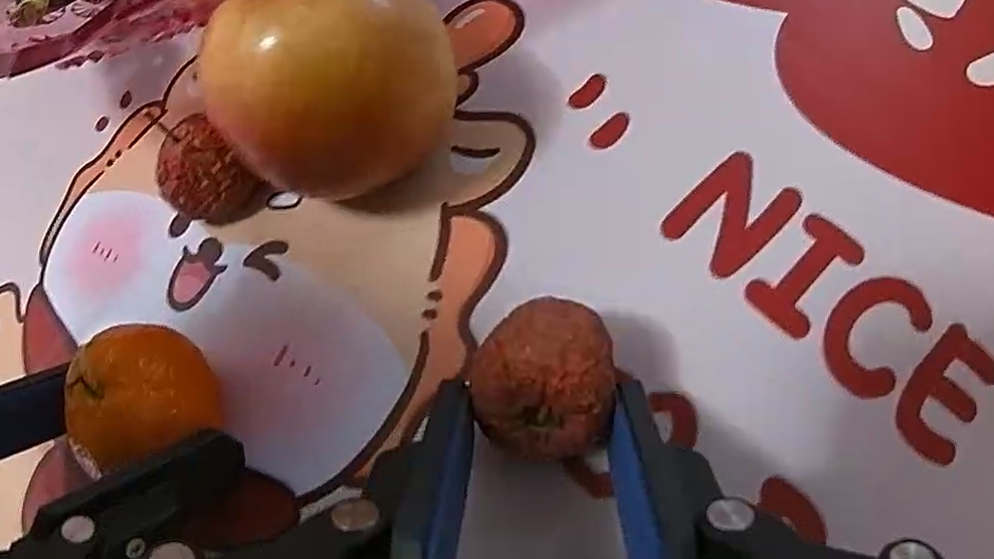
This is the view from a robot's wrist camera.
- What is the distance between the camera and the small wrinkled brown fruit located at (542, 380)?
Options: 4 inches | 9 inches
- 4 inches
- Does the small wrinkled brown fruit located at (542, 380) stretch wider than 0.7 inches?
Options: Yes | No
- Yes
